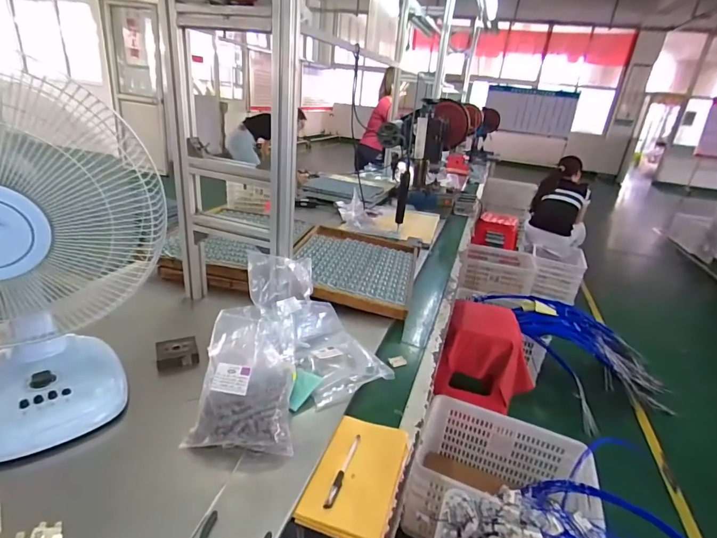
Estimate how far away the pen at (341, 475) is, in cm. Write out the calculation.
Edge pixels: (358, 434), (326, 509)
Physical span across the view ≈ 13.0 cm
Span in pixels = √((358 − 326)² + (509 − 434)²) = 82 px
Focal length ≈ 400 px
Depth = focal length × physical span / span in pixels = 400 × 13.0 / 82 = 63.4 cm
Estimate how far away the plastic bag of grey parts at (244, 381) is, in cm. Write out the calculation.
Edge pixels: (245, 306), (245, 449)
Physical span across the view ≈ 24.9 cm
Span in pixels = 449 − 306 = 143 px
Depth = focal length × physical span / span in pixels = 400 × 24.9 / 143 = 69.7 cm
